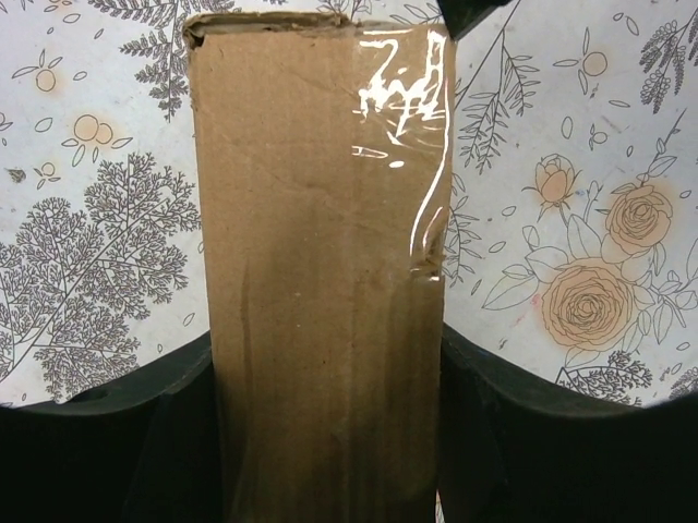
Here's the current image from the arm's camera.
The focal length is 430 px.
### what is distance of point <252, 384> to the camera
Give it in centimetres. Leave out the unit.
8.9

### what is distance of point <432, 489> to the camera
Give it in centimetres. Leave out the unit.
9.2

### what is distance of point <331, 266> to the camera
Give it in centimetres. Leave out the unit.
8.4

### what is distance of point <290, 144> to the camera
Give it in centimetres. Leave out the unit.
8.1

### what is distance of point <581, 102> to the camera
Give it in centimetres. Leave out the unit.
16.8

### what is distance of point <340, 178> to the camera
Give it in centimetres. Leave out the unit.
8.2

